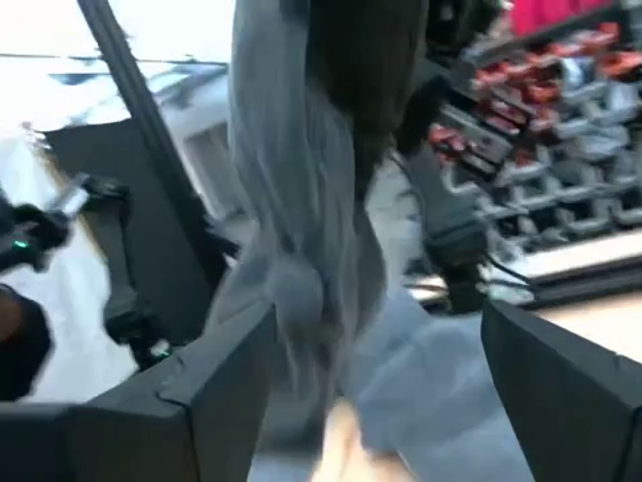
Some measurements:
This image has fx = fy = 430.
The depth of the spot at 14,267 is 61cm.
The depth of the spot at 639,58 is 167cm.
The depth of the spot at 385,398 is 42cm.
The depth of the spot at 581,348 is 7cm.
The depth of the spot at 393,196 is 284cm.
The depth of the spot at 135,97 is 63cm.
